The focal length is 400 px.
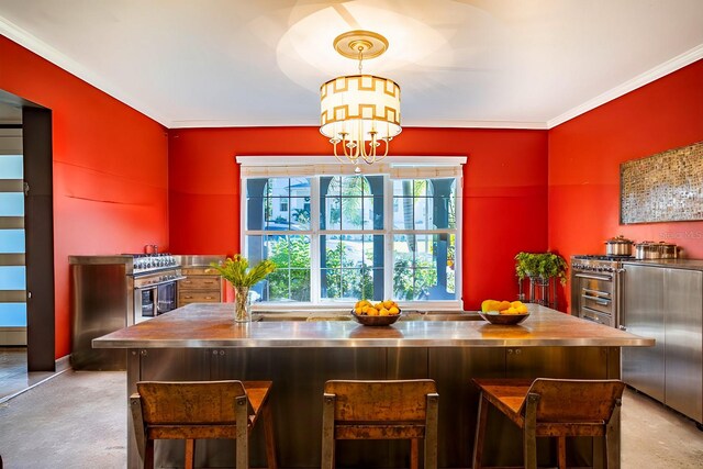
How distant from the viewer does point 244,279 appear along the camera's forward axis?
2244 millimetres

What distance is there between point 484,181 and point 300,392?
13.9 ft

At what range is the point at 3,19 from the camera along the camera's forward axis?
2.91 meters

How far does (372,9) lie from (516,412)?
2.53 m

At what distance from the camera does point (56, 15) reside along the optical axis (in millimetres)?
2816

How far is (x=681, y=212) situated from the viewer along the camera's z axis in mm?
3408

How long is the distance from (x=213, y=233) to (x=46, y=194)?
2123 millimetres

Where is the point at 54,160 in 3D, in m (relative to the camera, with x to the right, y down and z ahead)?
(-2.65, -0.66, 3.55)

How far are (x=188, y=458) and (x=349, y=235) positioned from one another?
3.87m

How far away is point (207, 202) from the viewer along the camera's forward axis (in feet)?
17.9

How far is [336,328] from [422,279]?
359cm

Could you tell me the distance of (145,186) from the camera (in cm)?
493

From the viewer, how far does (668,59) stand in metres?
3.46

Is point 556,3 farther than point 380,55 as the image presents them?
No

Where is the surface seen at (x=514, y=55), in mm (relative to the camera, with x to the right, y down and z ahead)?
(1385, -1520, 3381)

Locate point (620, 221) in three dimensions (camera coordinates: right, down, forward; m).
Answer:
(2.82, -0.14, 4.19)

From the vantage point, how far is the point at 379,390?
4.99ft

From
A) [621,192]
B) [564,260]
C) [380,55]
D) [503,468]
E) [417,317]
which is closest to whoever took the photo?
[503,468]

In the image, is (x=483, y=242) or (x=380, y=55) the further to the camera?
(x=483, y=242)

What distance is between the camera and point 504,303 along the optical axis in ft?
7.43

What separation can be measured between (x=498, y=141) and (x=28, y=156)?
529cm

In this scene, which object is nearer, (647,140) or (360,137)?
(360,137)

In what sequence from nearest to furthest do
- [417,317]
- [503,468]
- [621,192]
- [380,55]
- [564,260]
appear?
[503,468] < [417,317] < [380,55] < [621,192] < [564,260]
